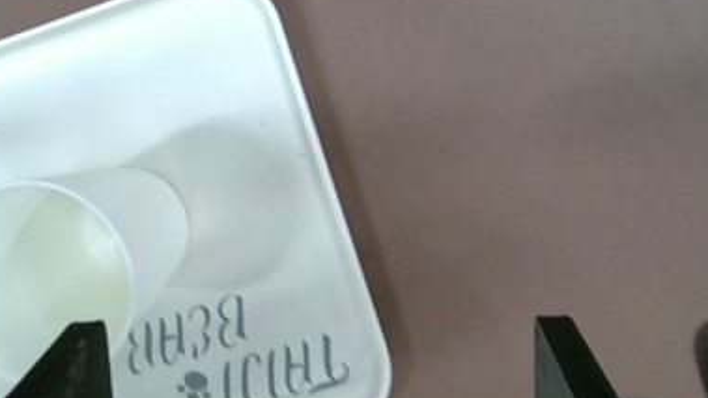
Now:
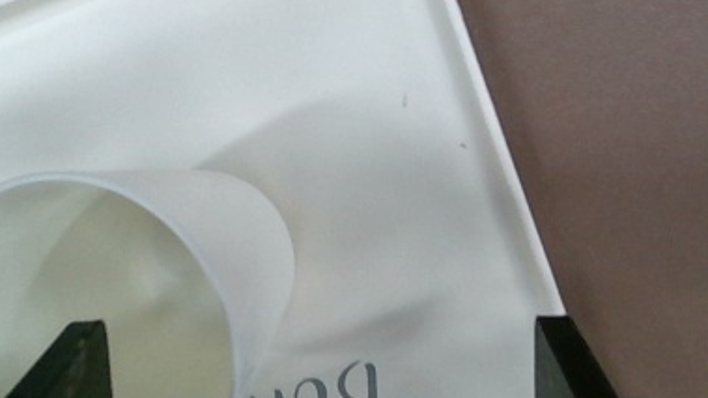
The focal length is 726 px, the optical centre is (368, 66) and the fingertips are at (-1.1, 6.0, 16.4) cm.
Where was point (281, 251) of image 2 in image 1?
[178, 220]
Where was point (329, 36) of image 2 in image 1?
[211, 79]
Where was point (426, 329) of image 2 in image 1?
[275, 273]
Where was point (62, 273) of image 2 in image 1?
[32, 239]
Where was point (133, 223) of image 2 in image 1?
[79, 207]
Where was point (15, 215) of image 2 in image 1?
[1, 203]
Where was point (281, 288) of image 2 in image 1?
[178, 245]
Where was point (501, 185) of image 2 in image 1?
[322, 185]
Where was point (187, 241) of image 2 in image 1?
[116, 226]
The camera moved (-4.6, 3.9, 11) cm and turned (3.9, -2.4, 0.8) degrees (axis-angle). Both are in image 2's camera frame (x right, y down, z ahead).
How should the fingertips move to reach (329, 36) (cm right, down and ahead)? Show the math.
In image 1: (211, 79)
Lens distortion: small
With the camera's turn undone = (211, 79) rotated by (-3.9, 2.4, -0.8) degrees = (243, 130)
Parallax in y = 130 - 36 = 94 px
Pixels from centre = 130 - 66 = 64 px
Depth = (focal length * move down - pixels from centre * move ahead) / parallax = (726 * 3.9 - 64 * 11) / 94 = (2831.4 - 704) / 94 = 2127.4 / 94 = 22.6 cm
Right of the camera = (x - centre x) * depth / focal length = (329 - 368) * 22.6 / 726 = -1.2 cm
Down from the camera = (y - centre y) * depth / focal length = (36 - 66) * 22.6 / 726 = -0.9 cm
Offset = (right, down, depth) - fingertips = (-1.2, -0.9, 22.6) - (-1.1, 6.0, 16.4) = (-0.1, -6.9, 6.2) cm
Is that point where the fingertips would close? no
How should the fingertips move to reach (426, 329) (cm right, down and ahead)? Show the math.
In image 1: (275, 273)
Lens distortion: small
With the camera's turn undone = (275, 273) rotated by (-3.9, 2.4, -0.8) degrees = (307, 328)
Parallax in x = 307 - 426 = -119 px
Pixels from centre = 307 - 368 = -61 px
Depth = (focal length * move right - pixels from centre * move ahead) / parallax = (726 * (-4.6) - (-61) * 11) / (-119) = (-3339.6 - (-671)) / (-119) = -2668.6 / (-119) = 22.4 cm
Right of the camera = (x - centre x) * depth / focal length = (426 - 368) * 22.4 / 726 = 1.8 cm
Down from the camera = (y - centre y) * depth / focal length = (329 - 66) * 22.4 / 726 = 8.1 cm
Offset = (right, down, depth) - fingertips = (1.8, 8.1, 22.4) - (-1.1, 6.0, 16.4) = (2.9, 2.1, 6.0) cm
Is that point where the fingertips would close? no
